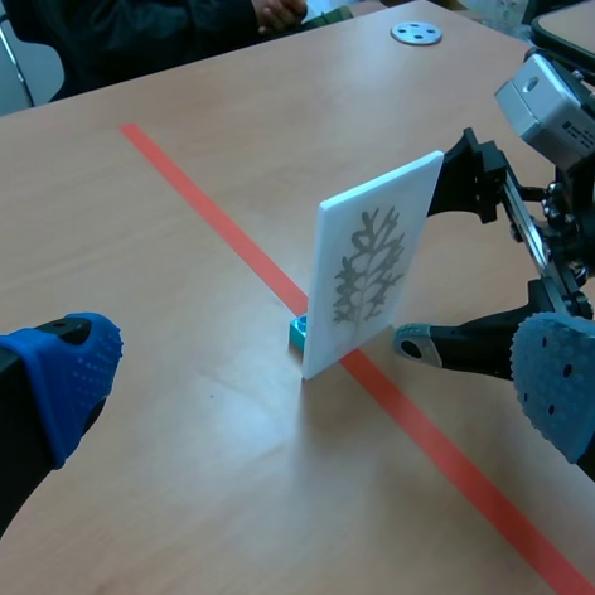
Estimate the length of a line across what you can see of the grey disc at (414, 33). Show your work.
Real size ≈ 7.3 cm
Opposite edges: (391, 33), (441, 33)
Apparent size = 441 − 391 = 50 px
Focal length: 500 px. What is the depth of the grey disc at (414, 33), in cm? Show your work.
Depth = focal length × real size ÷ apparent size = 500 × 7.3 ÷ 50 = 73.0 cm
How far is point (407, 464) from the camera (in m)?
0.309
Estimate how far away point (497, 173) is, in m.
0.279
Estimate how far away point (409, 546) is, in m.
0.279
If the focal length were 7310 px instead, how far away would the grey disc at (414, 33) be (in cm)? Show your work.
Depth = focal length × real size ÷ apparent size = 7310 × 7.3 ÷ 50 = 1067.3 cm
